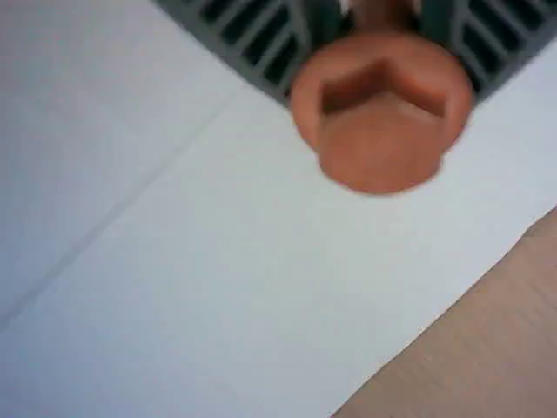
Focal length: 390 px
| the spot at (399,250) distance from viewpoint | 30.0cm |
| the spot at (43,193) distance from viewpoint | 29.3cm |
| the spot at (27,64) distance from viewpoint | 30.5cm |
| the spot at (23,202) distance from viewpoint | 29.2cm |
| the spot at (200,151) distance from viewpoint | 30.3cm |
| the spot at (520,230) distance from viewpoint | 30.6cm |
